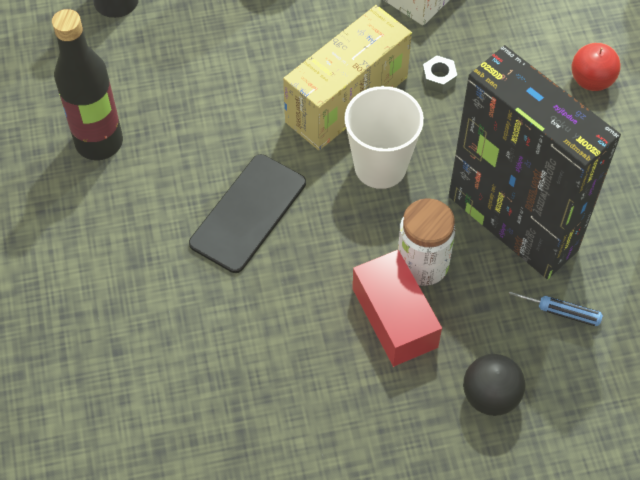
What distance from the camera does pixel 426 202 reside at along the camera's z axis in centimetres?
140.1

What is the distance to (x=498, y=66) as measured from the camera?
131.9cm

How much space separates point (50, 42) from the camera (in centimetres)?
164.3

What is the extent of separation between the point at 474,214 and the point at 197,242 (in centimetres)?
32.9

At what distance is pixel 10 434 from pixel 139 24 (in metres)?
0.576

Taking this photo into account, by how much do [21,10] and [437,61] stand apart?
0.551 meters

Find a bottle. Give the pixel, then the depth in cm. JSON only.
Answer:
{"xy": [85, 91], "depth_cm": 143.3}

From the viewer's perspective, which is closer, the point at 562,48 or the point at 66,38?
the point at 66,38

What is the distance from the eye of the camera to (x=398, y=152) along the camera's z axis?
4.748 ft

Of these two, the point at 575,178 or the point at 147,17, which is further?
the point at 147,17

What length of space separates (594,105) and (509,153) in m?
0.289

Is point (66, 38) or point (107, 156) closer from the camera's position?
point (66, 38)

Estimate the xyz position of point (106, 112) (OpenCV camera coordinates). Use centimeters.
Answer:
(-25.0, -14.9, 148.5)

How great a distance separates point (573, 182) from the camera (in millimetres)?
1295

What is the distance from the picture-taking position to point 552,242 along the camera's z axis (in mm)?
1406

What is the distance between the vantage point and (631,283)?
1469 millimetres

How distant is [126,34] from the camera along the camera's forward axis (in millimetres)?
1650

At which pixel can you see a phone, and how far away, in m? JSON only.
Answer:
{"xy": [247, 213], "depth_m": 1.507}

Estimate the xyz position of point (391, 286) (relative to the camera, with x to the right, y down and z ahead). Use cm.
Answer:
(8.0, 5.2, 141.0)
